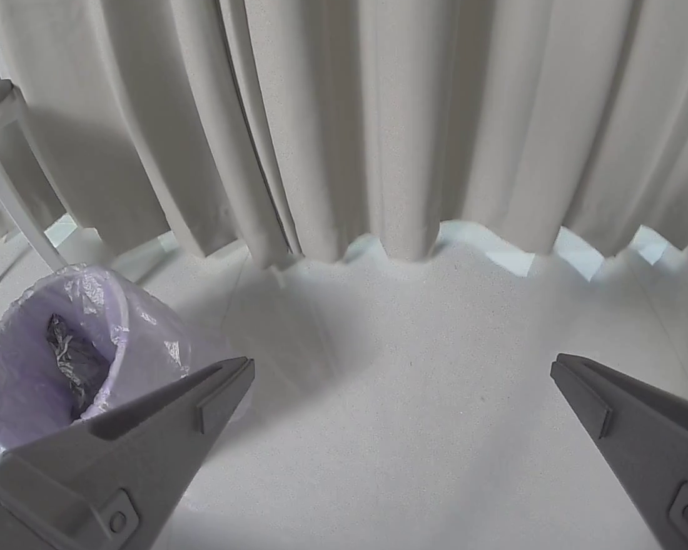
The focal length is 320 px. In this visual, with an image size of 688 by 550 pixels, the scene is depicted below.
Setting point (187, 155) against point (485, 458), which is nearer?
point (485, 458)

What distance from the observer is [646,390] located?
55mm

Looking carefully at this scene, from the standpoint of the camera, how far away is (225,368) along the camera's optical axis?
0.095 m

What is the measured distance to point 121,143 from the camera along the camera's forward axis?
52.8 cm

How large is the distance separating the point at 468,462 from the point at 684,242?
2.026 ft

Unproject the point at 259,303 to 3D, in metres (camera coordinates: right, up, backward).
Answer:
(-0.153, -0.054, -0.600)

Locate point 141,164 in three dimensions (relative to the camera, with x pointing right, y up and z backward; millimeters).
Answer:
(-411, 198, -575)

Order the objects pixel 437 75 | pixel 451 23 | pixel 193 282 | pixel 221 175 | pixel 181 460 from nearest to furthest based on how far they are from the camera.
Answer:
pixel 181 460, pixel 451 23, pixel 437 75, pixel 221 175, pixel 193 282

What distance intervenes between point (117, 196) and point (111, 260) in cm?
18.3

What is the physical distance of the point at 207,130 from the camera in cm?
39.7

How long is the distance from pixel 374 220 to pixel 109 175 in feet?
1.746

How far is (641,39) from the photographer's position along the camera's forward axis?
0.724 ft

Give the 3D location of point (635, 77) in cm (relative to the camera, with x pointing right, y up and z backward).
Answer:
(37.6, 24.1, -26.1)

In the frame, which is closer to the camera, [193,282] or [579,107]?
[579,107]

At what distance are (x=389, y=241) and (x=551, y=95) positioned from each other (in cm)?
34.3

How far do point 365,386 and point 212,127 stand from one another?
417mm

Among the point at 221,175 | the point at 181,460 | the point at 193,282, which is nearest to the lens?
the point at 181,460

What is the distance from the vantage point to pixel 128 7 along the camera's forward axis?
0.298 meters

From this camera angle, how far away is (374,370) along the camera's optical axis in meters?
0.493

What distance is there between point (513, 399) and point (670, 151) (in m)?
0.448

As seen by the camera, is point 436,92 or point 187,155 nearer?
point 436,92

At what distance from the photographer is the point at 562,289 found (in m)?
0.514

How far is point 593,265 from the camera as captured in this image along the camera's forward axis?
20.77 inches
